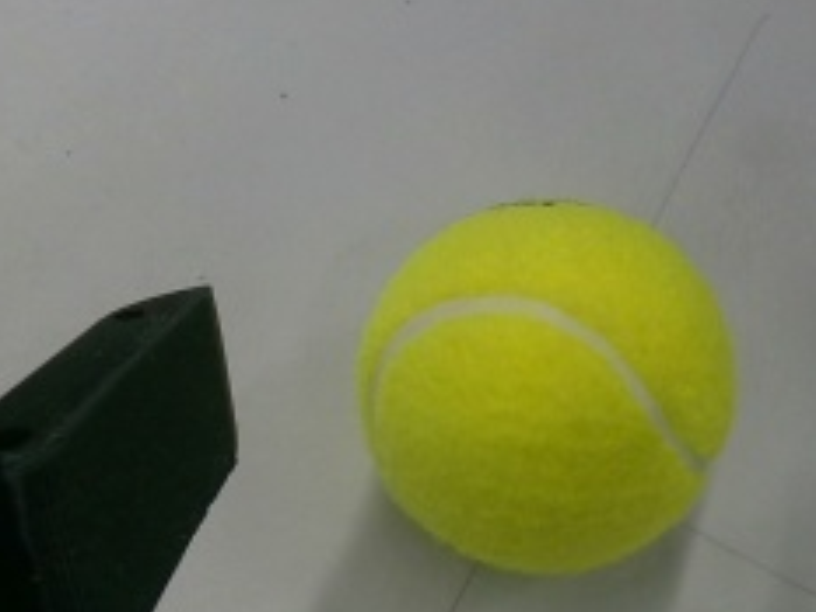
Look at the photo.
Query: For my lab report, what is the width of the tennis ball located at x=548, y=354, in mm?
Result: About 62 mm across.
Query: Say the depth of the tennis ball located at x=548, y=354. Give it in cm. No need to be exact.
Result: Maybe 11 cm.
